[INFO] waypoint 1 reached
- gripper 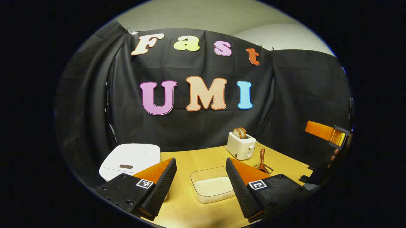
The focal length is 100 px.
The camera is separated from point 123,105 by 59 centimetres.
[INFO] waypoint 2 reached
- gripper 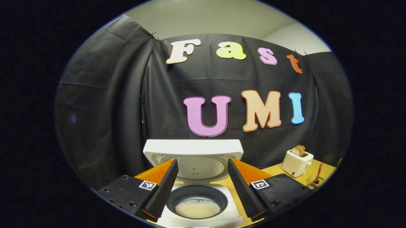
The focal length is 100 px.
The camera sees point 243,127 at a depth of 60 centimetres.
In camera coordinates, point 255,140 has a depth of 60 centimetres.
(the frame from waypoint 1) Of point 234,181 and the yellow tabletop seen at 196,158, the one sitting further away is the yellow tabletop seen at 196,158.
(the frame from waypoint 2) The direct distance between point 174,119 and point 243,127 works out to 44 centimetres.
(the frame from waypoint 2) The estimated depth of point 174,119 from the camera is 62 centimetres.
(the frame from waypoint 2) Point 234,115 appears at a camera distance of 60 centimetres.
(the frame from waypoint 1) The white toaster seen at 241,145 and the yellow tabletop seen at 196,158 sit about 30 centimetres from each other.
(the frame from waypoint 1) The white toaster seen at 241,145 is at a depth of 54 centimetres.
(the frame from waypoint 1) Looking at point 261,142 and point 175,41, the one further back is point 261,142.
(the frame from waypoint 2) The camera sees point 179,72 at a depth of 63 centimetres.
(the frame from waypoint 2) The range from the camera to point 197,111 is 62 centimetres.
